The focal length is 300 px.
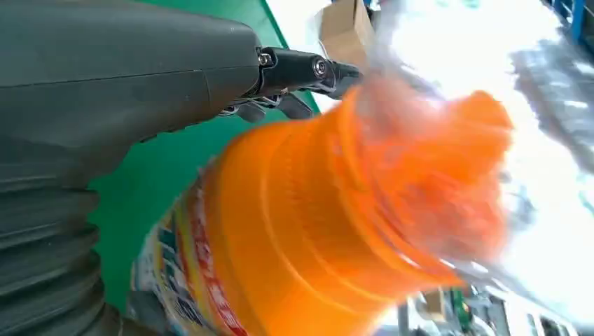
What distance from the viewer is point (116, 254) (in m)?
0.30
